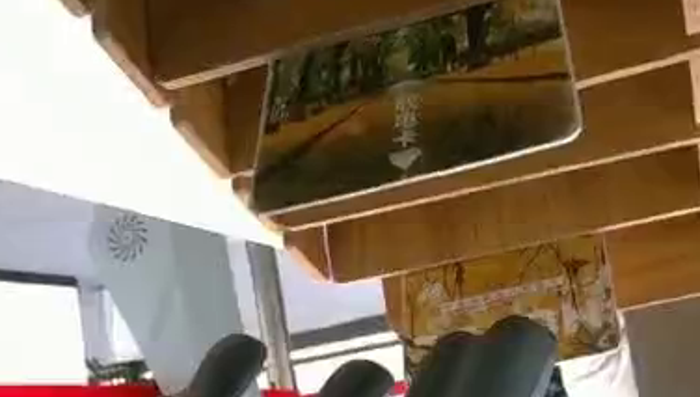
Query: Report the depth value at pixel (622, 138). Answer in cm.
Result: 17.1 centimetres
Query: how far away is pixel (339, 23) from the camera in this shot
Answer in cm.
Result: 14.7 centimetres
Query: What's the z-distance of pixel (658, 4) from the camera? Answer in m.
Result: 0.155 metres
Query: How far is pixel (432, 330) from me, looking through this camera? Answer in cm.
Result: 20.4 centimetres
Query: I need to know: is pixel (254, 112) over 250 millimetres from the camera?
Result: No
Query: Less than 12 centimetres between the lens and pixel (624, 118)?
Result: No
